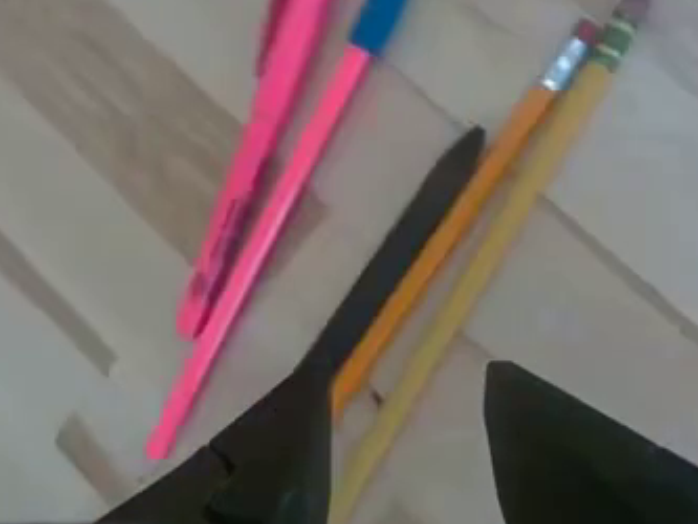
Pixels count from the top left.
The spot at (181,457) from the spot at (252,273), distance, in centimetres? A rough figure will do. Around 7 cm.
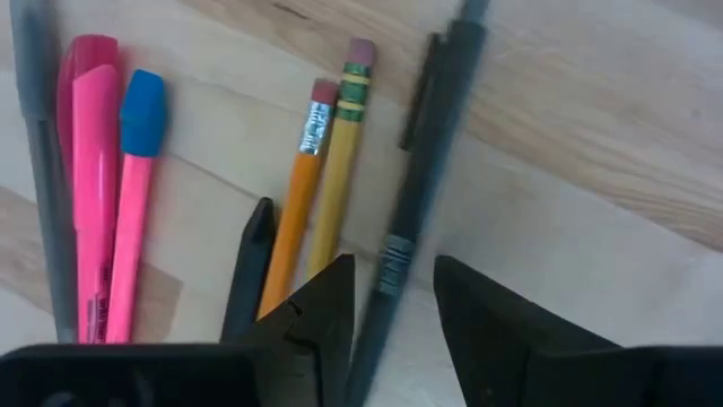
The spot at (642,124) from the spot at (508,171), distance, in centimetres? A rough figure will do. Around 3 cm.
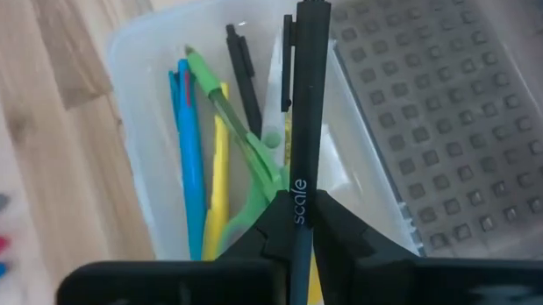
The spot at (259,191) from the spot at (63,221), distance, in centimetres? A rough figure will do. Around 14 cm.
